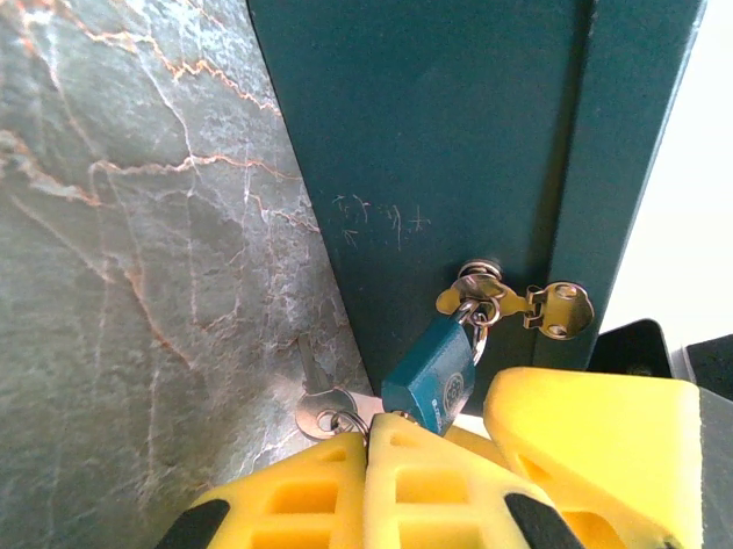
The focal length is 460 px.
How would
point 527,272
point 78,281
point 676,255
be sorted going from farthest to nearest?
point 676,255 > point 527,272 > point 78,281

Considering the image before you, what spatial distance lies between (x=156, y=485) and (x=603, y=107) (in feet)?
0.318

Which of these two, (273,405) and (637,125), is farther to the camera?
(273,405)

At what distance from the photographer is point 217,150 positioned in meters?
0.082

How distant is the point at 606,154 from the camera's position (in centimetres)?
8.0

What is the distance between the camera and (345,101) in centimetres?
9.3

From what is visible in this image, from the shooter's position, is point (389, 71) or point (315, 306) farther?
point (315, 306)

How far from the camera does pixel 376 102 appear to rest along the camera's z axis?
9.0 centimetres

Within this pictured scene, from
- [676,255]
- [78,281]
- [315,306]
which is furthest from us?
[676,255]

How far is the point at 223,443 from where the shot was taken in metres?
0.093

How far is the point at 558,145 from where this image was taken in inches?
3.25

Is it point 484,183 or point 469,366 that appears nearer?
point 484,183

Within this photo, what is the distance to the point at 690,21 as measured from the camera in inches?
2.49

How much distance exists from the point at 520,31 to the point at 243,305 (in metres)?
0.071

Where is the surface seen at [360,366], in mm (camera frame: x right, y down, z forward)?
(-2, 34, 171)

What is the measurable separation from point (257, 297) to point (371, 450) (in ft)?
0.135

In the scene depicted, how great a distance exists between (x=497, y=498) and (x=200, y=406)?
0.177 ft

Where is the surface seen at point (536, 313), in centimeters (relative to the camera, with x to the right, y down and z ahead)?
(4.1, 1.0, 11.2)

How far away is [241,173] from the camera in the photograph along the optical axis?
0.089m

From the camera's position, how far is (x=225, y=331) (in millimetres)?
90

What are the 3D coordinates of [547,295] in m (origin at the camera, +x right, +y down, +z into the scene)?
(0.042, 0.005, 0.107)

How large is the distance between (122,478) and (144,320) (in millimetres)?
24

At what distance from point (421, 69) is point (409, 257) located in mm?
49
